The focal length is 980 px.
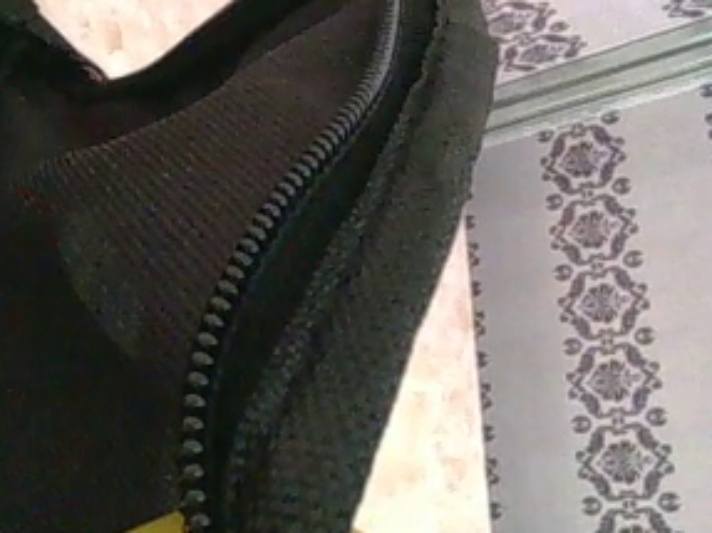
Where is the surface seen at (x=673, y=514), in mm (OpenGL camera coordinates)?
(220, -172, -721)

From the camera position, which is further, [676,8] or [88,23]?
[676,8]

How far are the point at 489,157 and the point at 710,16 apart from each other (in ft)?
0.68

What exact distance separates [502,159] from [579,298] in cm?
14.1

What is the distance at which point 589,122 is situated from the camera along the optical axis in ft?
2.68

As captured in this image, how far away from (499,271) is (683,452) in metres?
0.20

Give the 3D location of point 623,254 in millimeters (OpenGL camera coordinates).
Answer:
(204, 11, -779)

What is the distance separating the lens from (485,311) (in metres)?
0.83

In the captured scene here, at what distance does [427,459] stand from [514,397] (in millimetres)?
169

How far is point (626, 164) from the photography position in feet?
2.60

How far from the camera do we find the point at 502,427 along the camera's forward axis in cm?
80.5

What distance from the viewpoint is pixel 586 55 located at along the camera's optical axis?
2.613ft

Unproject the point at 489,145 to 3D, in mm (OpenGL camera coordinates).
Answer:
(115, 106, -862)

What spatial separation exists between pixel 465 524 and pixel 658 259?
0.824 feet

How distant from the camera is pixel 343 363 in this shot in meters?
0.08

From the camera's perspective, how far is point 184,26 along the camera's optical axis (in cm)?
52.3

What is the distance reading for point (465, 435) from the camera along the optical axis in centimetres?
70.4

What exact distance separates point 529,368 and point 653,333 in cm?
10.0

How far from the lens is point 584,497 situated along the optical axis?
757 millimetres
